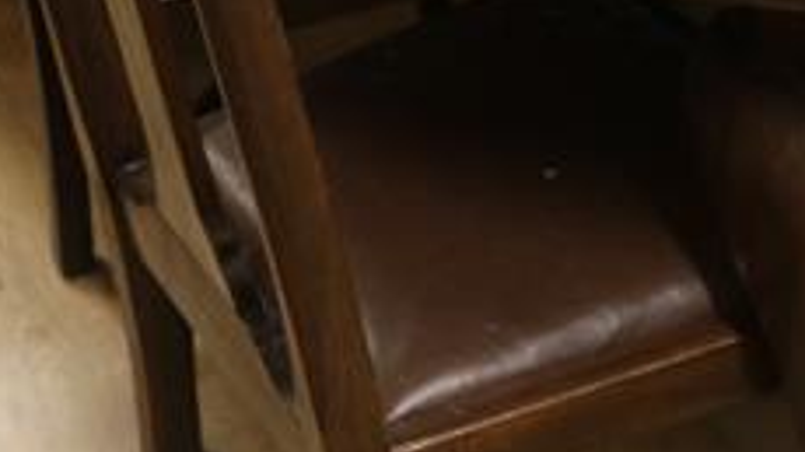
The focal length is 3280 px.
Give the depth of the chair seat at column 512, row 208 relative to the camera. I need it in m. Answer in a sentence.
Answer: The depth at the chair seat at column 512, row 208 is 2.03 meters.
